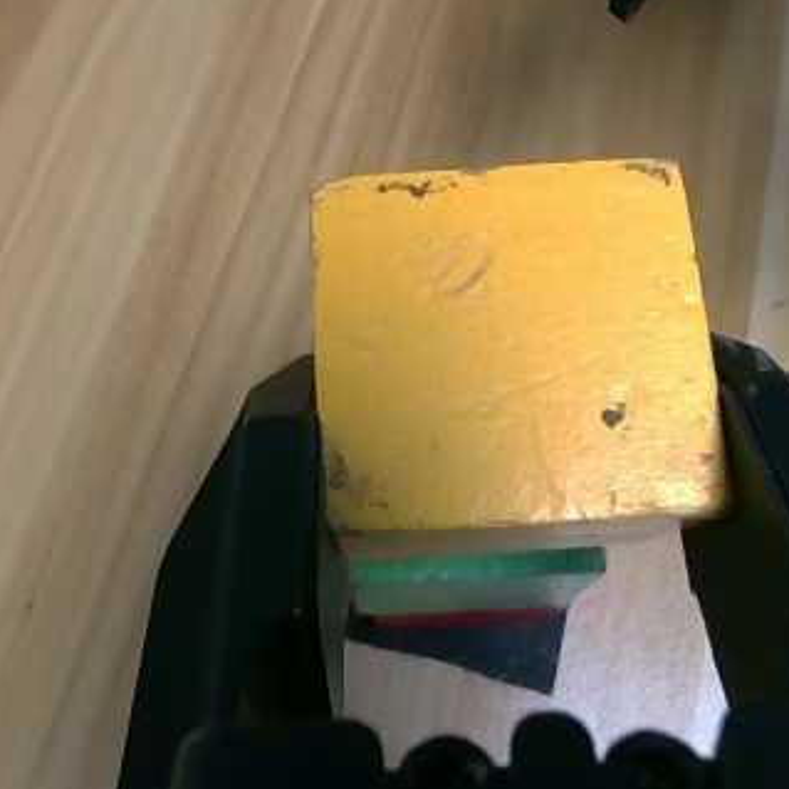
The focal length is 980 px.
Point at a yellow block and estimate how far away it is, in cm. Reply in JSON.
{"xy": [513, 362], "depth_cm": 10.5}
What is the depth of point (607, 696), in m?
0.216
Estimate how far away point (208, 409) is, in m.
0.243
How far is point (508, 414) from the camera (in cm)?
10.3
